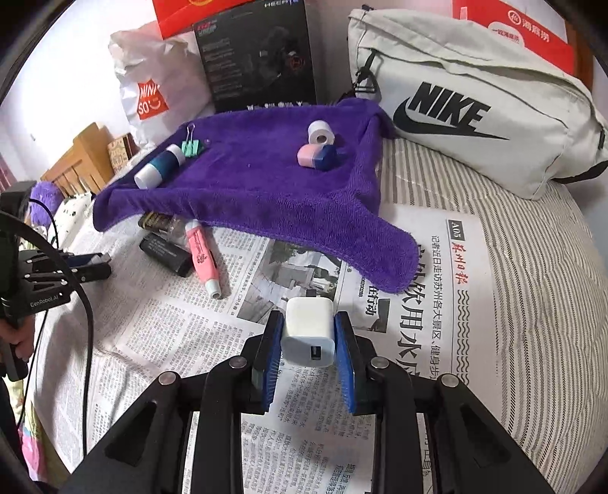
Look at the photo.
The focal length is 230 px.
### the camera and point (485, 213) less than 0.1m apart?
No

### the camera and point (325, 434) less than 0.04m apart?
No

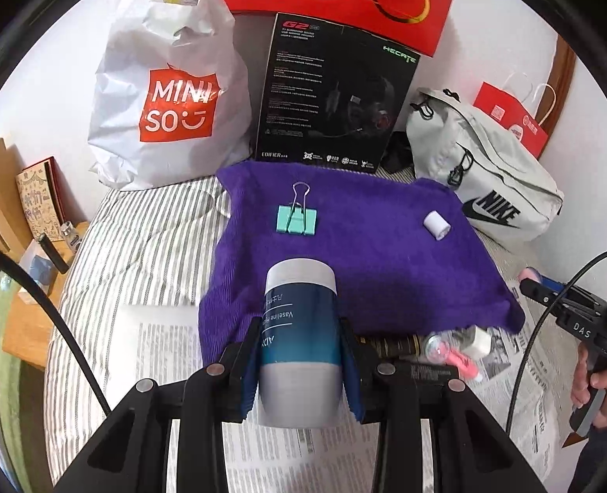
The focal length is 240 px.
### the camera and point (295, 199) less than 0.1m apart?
No

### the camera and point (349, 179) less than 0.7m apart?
Yes

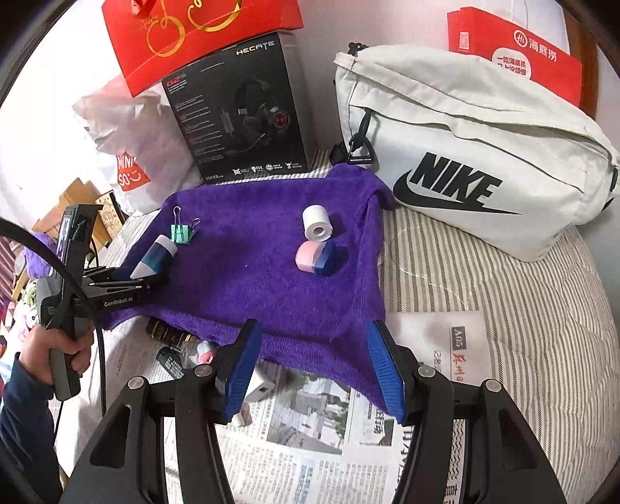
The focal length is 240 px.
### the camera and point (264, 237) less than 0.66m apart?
Yes

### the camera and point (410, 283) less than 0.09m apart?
No

